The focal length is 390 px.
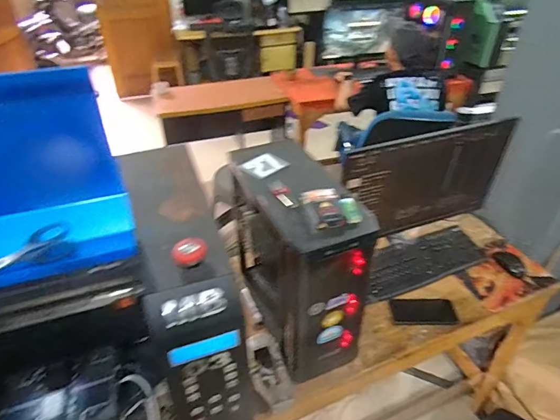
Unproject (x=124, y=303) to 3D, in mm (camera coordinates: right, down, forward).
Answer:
(-306, 182, 782)

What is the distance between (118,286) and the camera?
72.1cm

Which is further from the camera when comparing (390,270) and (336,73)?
(336,73)

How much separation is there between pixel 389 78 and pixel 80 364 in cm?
182.4

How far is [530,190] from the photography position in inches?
49.07

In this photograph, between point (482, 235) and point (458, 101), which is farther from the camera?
point (458, 101)

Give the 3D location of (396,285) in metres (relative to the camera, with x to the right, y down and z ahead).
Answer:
(0.333, 0.214, 1.131)

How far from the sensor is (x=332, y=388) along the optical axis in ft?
3.113

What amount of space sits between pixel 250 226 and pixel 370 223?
33.5cm

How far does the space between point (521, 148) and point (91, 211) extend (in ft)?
4.090

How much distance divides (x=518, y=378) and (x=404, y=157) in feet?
3.305

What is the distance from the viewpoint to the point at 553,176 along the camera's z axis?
46.15 inches

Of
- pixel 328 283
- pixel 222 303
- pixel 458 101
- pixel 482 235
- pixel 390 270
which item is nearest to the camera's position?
pixel 222 303

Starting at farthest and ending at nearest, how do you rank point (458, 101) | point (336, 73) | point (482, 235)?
point (336, 73) → point (458, 101) → point (482, 235)

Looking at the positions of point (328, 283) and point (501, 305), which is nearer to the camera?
point (328, 283)

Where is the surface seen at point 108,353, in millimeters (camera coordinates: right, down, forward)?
(-335, 278, 778)

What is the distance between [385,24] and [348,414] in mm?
2236

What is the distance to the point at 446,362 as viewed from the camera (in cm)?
188.1

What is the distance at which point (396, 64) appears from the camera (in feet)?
6.570

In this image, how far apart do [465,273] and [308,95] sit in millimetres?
1390

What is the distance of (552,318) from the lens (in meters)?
1.594

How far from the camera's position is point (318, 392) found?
0.930m

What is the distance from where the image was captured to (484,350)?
162.9cm
